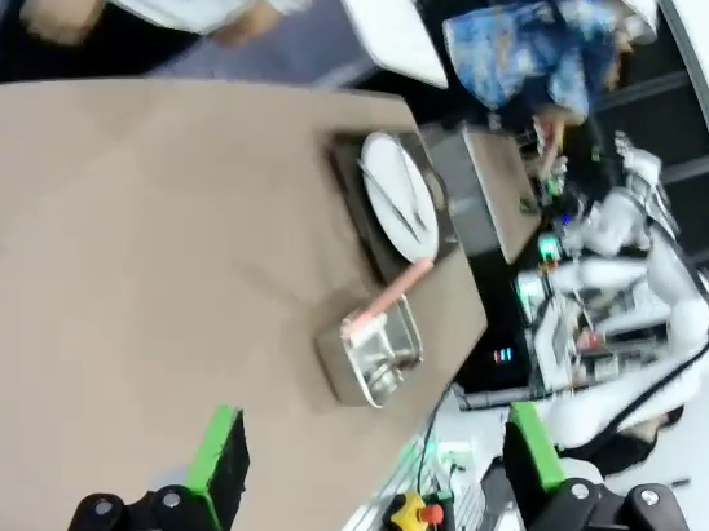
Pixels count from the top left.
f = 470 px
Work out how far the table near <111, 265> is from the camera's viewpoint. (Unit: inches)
Around 15.3 in
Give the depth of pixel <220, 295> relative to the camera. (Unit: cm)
Around 48.8 cm
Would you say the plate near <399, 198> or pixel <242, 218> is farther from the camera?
The plate near <399, 198>
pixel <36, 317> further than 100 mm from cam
Yes
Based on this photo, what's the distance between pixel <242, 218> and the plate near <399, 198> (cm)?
Around 39.9 cm
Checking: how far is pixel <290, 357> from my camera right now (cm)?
Around 54.7 cm
